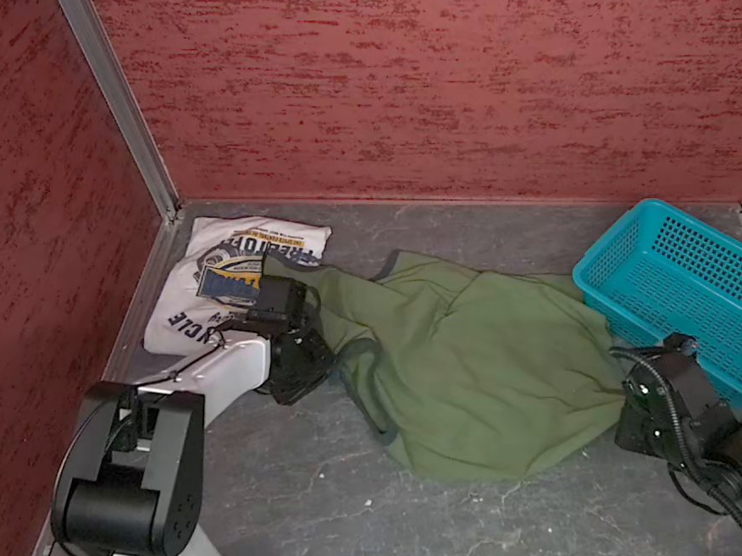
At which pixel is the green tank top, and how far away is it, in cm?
(456, 373), 99.0 cm
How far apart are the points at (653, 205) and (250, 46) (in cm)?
74.4
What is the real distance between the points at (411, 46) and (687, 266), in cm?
62.8
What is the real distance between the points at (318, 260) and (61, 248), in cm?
40.3
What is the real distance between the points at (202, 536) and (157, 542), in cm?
13.0
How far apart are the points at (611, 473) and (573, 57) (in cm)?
66.1
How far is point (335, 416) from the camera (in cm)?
94.3
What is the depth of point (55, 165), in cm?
91.0
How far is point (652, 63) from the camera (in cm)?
103.5
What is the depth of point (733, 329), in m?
1.059
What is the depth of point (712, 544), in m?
0.843
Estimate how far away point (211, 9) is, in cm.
95.2
